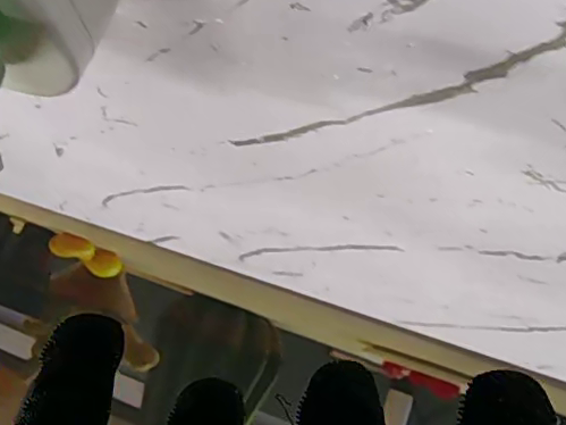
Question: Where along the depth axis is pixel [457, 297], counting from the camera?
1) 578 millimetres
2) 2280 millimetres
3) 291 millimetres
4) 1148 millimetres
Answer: 3

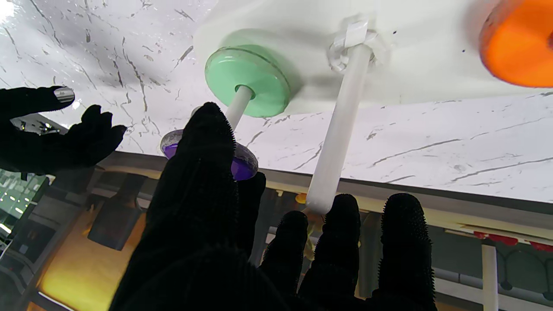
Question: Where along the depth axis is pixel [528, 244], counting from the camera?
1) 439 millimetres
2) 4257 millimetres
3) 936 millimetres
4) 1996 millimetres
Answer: 1

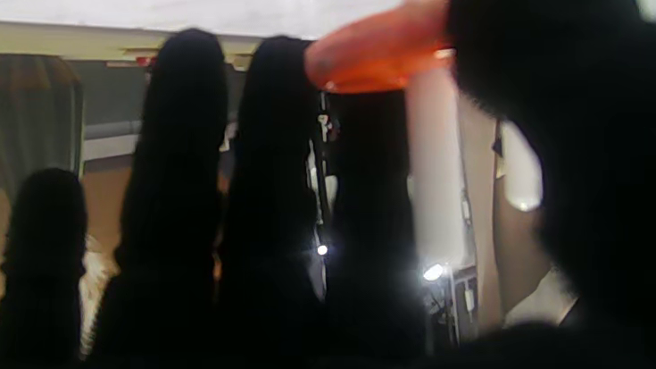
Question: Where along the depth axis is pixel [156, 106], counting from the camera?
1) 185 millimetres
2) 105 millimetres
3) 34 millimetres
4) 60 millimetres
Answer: 2

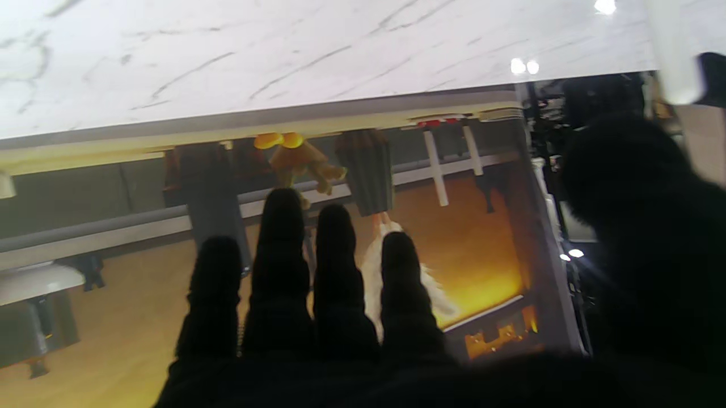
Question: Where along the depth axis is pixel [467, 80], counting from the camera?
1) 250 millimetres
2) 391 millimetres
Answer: 2

